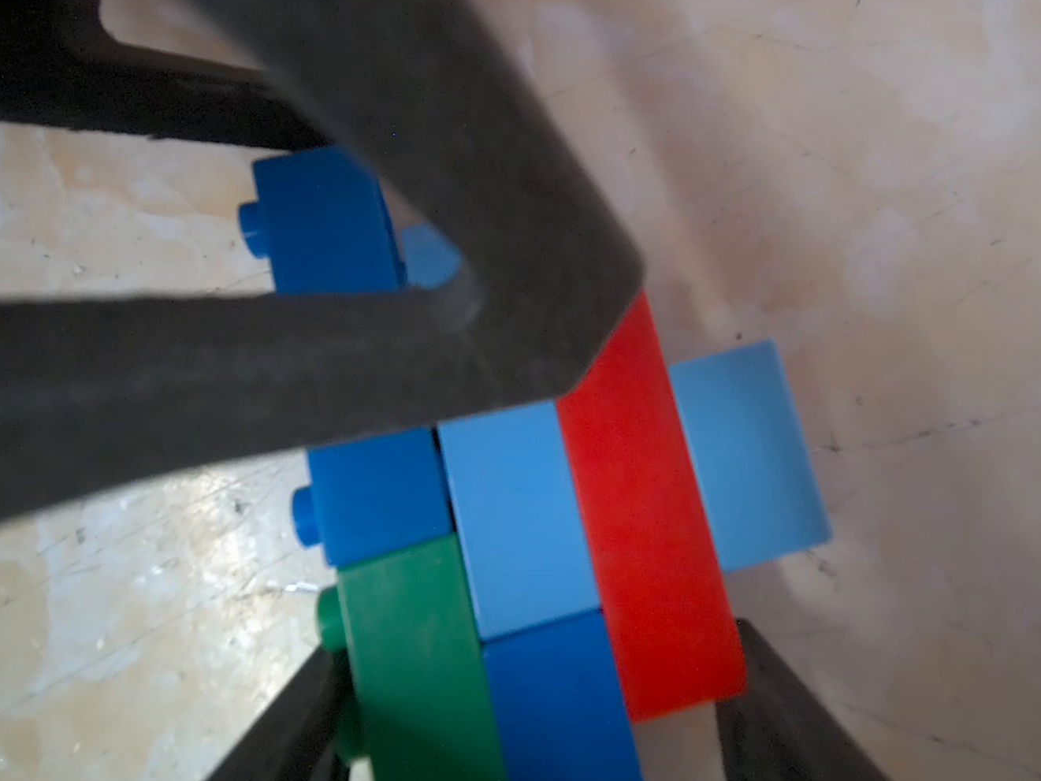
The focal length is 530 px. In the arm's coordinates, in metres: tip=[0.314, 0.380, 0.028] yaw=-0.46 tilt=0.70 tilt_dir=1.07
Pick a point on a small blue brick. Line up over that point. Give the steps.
Small blue brick: at (552, 671)
Spot straight below the gripper: (536, 669)
Offset right in the picture: about 0.001 m
Offset up in the picture: about 0.004 m
Picture right, in the arm's axes = (cos(yaw), sin(yaw)) = (cos(-0.46), sin(-0.46)) = (0.896, -0.444)
Picture up, in the arm's axes = (-sin(yaw), cos(yaw)) = (0.444, 0.896)
Move = offset right * picture right + offset up * picture up = 0.001 * (0.896, -0.444) + 0.004 * (0.444, 0.896) = (0.003, 0.003) m
Goal = tip + move = (0.314, 0.380) + (0.003, 0.003) = (0.317, 0.383) m
Length of the move = sqrt(0.003^2 + 0.003^2) = 0.004 m
Lined up already (within 0.02 m)? 0.004 < 0.02, so yes
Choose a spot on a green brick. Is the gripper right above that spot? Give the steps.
Green brick: at (410, 622)
Spot straight below the gripper: (536, 669)
Offset right in the picture: about -0.021 m
Offset up in the picture: about 0.010 m
Picture right, in the arm's axes = (cos(yaw), sin(yaw)) = (cos(-0.46), sin(-0.46)) = (0.896, -0.444)
Picture up, in the arm's axes = (-sin(yaw), cos(yaw)) = (0.444, 0.896)
Move = offset right * picture right + offset up * picture up = -0.021 * (0.896, -0.444) + 0.010 * (0.444, 0.896) = (-0.014, 0.018) m
Goal = tip + move = (0.314, 0.380) + (-0.014, 0.018) = (0.300, 0.398) m
Length of the move = sqrt((-0.014)^2 + 0.018^2) = 0.023 m
Lined up (within 0.02 m)? 0.023 >= 0.02, so no
